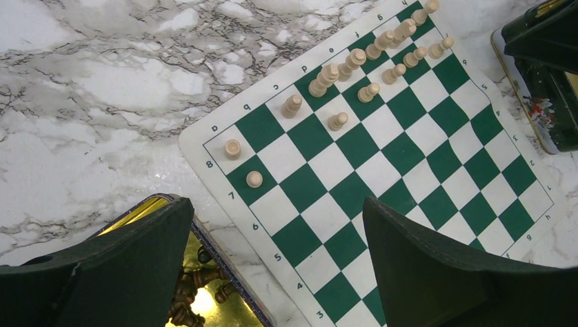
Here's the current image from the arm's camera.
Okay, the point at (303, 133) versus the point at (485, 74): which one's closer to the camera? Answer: point at (303, 133)
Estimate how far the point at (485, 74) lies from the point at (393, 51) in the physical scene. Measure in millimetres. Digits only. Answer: 121
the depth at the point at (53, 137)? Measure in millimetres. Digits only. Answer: 266
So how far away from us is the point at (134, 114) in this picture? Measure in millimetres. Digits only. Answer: 280
